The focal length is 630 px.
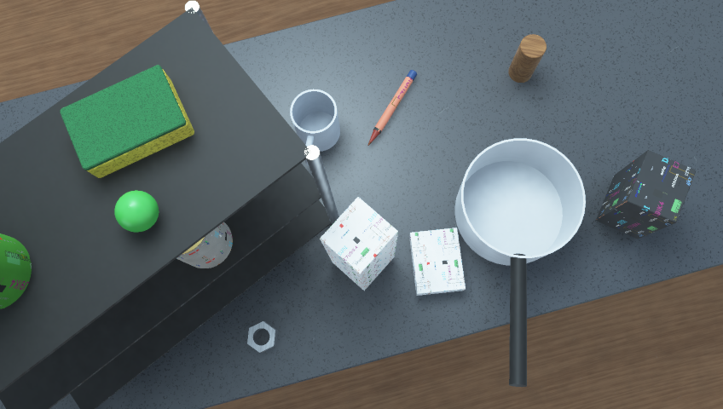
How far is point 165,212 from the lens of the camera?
618mm

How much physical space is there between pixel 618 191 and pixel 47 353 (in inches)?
29.35

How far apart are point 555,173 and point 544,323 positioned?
95.1 centimetres

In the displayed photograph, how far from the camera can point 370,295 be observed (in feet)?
3.054

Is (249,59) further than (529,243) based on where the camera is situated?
Yes

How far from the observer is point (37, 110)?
1013 mm

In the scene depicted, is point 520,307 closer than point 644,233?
Yes

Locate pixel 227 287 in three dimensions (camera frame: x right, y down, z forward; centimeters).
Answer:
(-20.0, 12.4, 93.3)

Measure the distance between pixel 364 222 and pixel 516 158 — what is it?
326 mm

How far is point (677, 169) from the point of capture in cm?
83.2

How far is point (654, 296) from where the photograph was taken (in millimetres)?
1774

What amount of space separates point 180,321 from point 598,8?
82.8cm

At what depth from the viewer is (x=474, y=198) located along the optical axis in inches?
37.61

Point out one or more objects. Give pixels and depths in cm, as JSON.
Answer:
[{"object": "cylinder", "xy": [527, 58], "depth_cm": 92.0}, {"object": "mug", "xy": [315, 118], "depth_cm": 99.2}]

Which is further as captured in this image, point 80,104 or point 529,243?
point 529,243

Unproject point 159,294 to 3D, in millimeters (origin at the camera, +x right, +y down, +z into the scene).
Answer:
(-247, 110, 767)

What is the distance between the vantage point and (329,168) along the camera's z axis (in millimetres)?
977

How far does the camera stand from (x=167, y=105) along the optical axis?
60.7 cm
